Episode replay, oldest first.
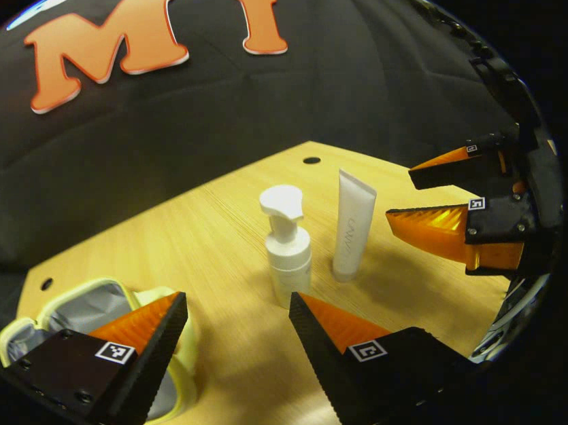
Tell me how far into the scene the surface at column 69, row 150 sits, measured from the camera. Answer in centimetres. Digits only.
27.7
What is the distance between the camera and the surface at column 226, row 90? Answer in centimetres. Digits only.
46.6
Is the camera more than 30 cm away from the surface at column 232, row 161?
Yes.
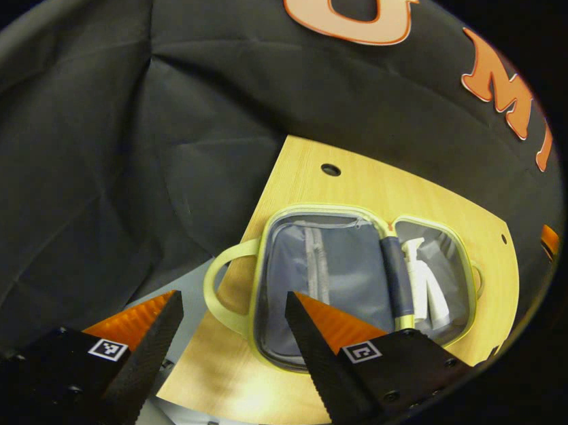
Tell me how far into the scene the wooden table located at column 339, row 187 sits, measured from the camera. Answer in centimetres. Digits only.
54.3
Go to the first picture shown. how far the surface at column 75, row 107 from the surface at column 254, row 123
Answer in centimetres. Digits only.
48.3
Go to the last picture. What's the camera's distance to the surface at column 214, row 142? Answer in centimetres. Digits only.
63.3
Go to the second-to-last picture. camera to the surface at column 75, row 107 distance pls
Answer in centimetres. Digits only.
23.7
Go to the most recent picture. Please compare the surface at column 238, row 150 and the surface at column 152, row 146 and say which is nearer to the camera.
surface at column 152, row 146
